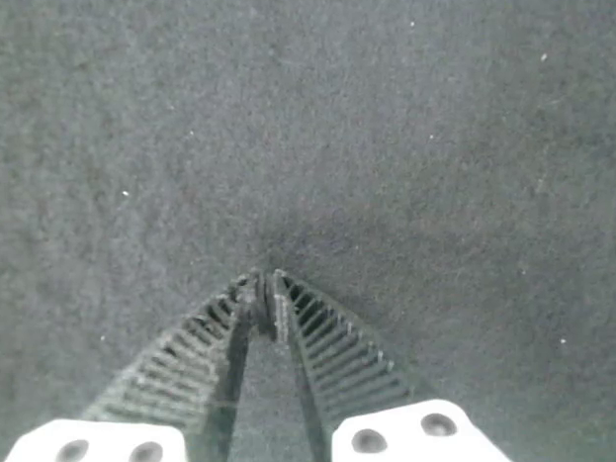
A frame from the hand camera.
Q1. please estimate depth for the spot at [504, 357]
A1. 139 millimeters

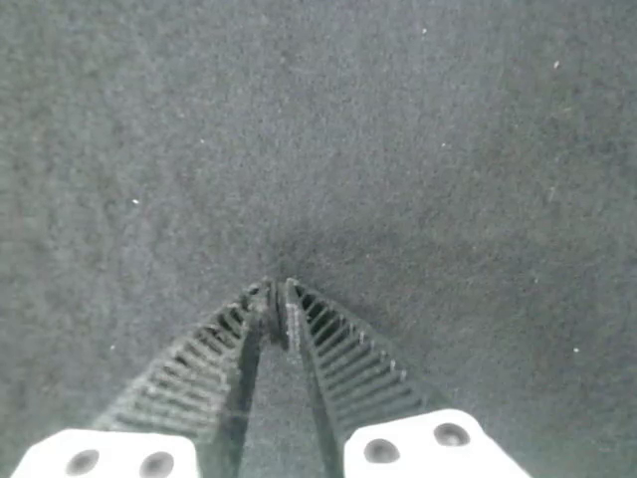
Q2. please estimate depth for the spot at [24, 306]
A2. 130 millimeters

